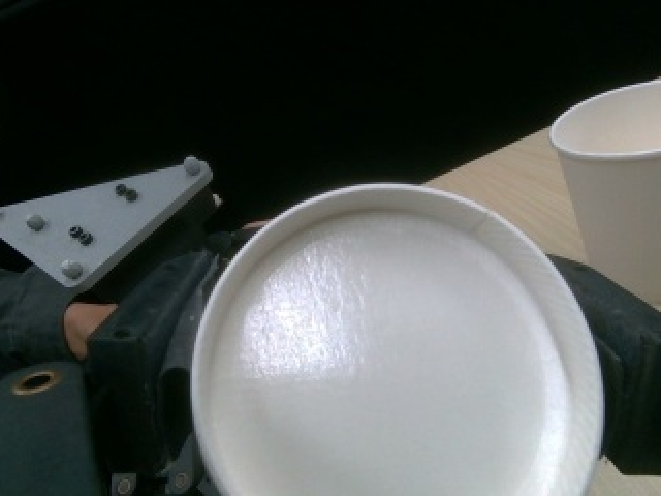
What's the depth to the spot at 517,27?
920 millimetres
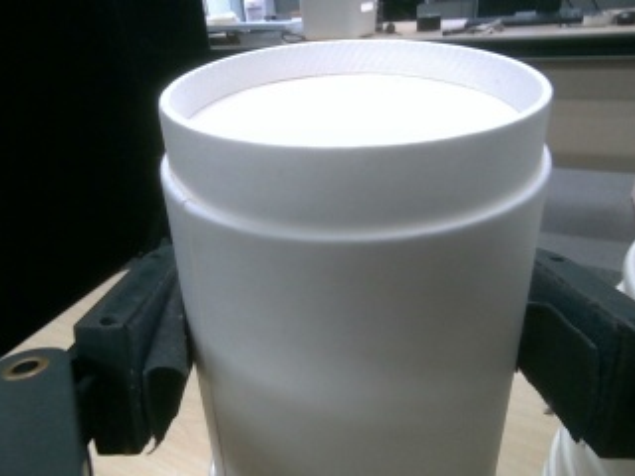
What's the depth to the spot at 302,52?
89 millimetres
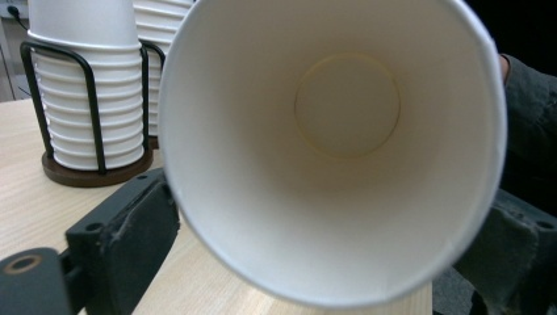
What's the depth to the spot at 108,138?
274 millimetres
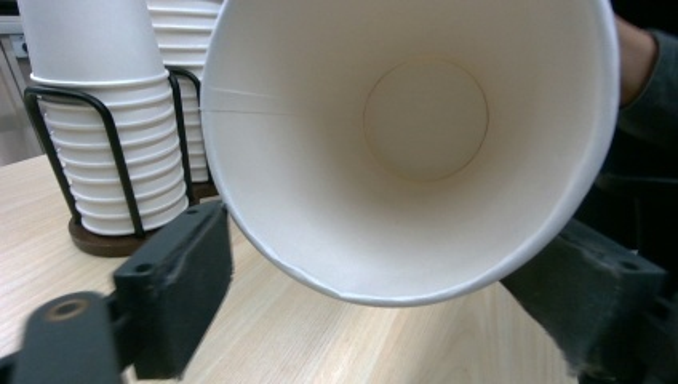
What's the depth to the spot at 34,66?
231 millimetres
